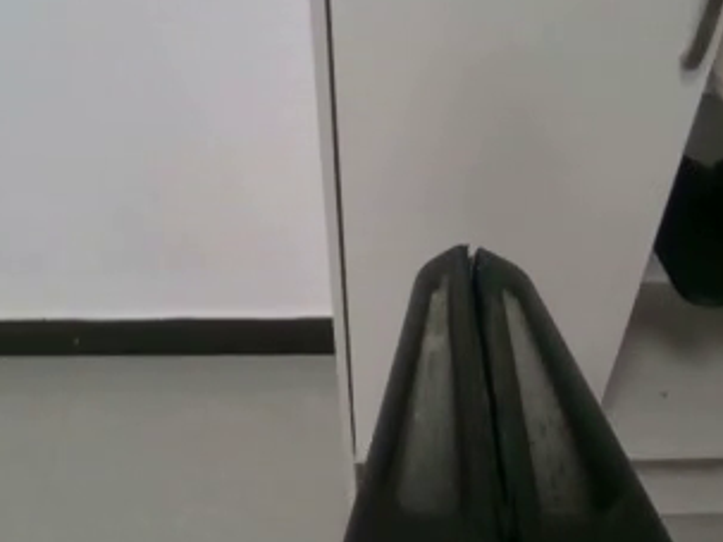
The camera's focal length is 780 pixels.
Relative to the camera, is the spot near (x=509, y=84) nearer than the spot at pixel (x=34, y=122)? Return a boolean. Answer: True
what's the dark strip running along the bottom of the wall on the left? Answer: a baseboard
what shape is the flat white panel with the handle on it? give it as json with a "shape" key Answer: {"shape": "rectangular"}
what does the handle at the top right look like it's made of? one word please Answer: metal
